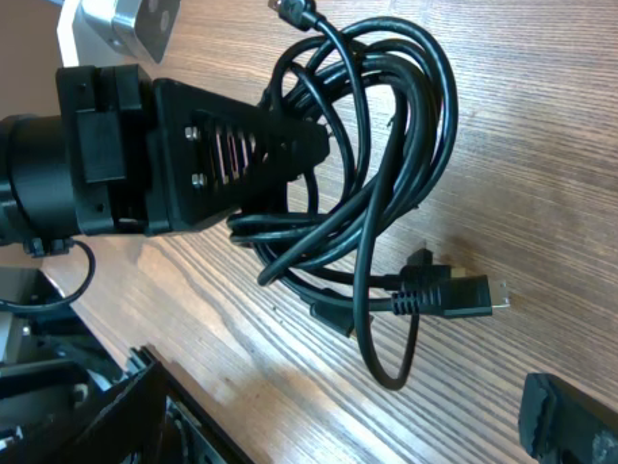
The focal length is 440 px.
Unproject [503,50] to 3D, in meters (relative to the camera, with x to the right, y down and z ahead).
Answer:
(0.133, -0.124, 0.287)

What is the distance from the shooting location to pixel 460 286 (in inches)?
6.70

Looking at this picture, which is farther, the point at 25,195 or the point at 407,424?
the point at 407,424

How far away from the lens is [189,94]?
0.645 ft

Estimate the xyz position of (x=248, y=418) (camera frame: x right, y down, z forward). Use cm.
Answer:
(-5.9, 18.5, 44.0)

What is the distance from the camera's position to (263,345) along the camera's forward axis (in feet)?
1.414

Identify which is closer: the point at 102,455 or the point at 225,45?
the point at 102,455

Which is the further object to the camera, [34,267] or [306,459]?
[34,267]

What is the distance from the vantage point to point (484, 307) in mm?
166

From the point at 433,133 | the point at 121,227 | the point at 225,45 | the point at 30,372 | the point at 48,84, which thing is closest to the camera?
the point at 433,133

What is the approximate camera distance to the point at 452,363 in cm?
29.8

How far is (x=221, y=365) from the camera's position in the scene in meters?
0.473

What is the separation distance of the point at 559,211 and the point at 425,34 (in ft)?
0.501

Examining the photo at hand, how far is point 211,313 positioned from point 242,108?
1.076 ft

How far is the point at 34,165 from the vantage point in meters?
0.190

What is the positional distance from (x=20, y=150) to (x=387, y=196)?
0.152m

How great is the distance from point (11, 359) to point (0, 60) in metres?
2.069

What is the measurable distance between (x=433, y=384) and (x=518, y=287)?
94 mm

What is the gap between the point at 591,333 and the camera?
24.0 cm

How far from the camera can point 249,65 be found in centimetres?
47.4

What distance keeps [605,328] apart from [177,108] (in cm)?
25.4

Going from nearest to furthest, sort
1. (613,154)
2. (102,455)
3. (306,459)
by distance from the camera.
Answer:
(102,455), (613,154), (306,459)

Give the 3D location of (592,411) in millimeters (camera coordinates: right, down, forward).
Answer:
(47, 30, 68)
